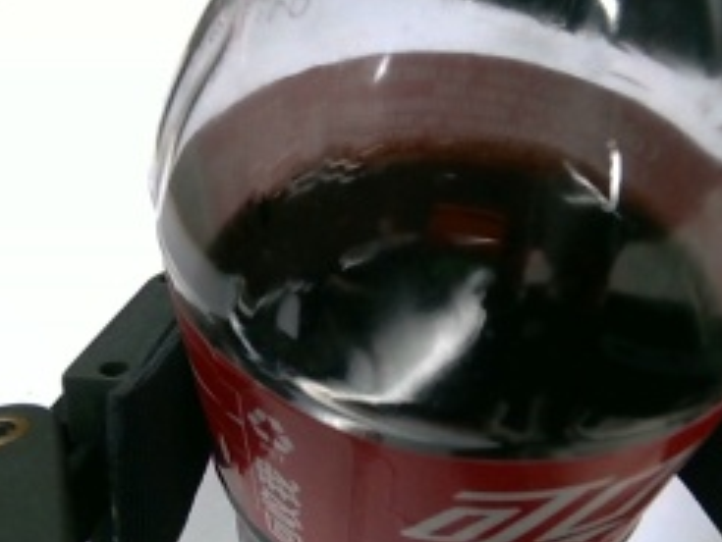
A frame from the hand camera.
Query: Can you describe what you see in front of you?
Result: A clear plastic bottle with a red label fills most of my view, and it holds a dark brown liquid. Black gripper parts are visible at the lower left, and the background is bright white.
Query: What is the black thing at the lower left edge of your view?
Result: It looks like part of my gripper, beside the bottle.
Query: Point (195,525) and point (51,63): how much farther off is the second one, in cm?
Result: 18.6 cm
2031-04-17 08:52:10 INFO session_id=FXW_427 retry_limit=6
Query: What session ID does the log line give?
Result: The session ID is FXW_427.
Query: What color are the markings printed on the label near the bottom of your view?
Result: The markings printed on the label are white.
